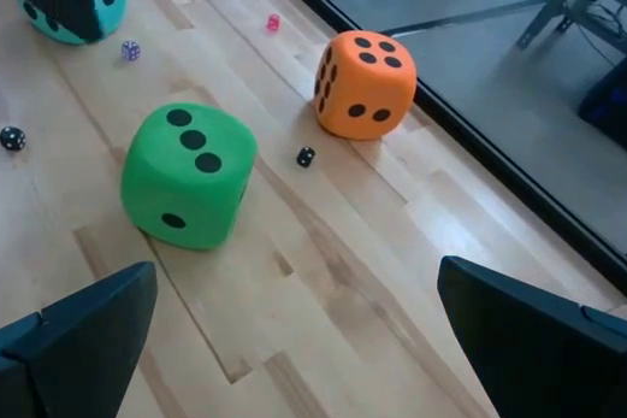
<question>If the photo is rotated 180 degrees, on which side of the orange die at (366, 71) does the bright green die at (193, 148) appear, right or left?</question>
<answer>right</answer>
<question>Suppose you trimmed away the left half of the picture. Would most of the bright green die at (193, 148) remain?</question>
<answer>no</answer>
